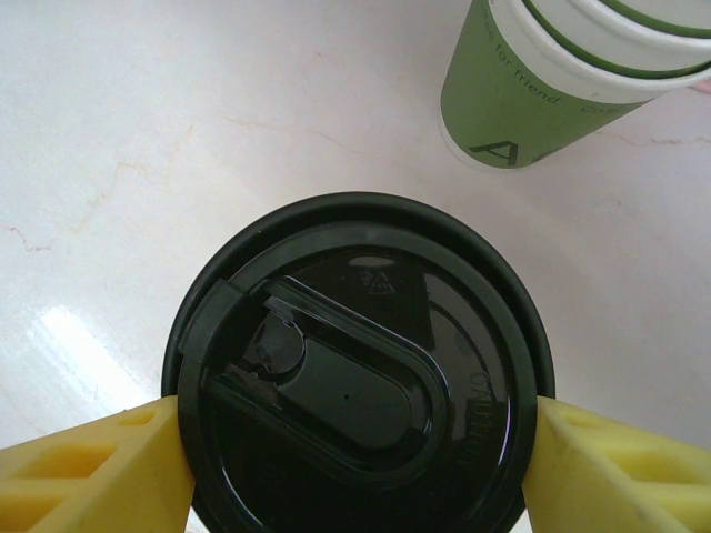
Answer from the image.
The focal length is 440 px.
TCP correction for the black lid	left 0.0 inches, then up 0.6 inches
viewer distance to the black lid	3.4 inches
